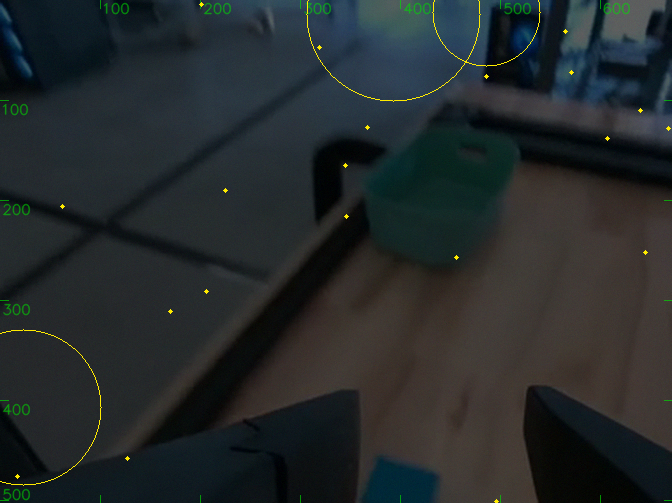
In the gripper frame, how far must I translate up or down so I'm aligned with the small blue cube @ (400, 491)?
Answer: down 145 millimetres
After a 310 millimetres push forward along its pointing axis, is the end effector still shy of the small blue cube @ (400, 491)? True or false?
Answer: false
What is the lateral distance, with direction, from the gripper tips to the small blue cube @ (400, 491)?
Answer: left 5 millimetres
